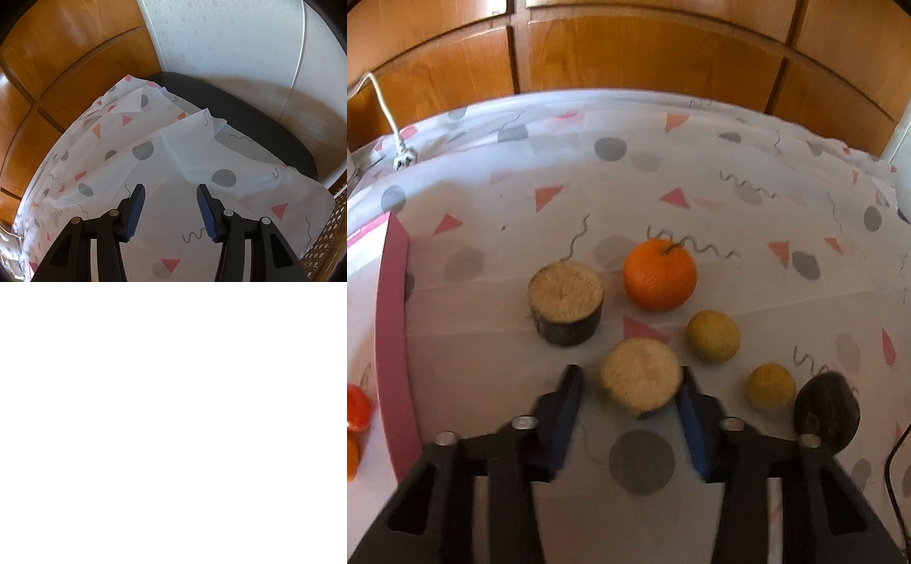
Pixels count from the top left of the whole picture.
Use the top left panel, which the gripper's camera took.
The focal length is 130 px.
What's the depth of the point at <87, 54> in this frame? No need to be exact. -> 23 centimetres
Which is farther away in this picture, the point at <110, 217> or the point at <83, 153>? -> The point at <83, 153>
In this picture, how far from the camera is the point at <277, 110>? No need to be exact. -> 20 centimetres
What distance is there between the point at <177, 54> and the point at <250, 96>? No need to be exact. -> 24 centimetres
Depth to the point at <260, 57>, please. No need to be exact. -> 16 centimetres
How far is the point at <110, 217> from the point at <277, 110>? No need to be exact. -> 32 centimetres
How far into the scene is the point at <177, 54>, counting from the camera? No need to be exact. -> 32 centimetres
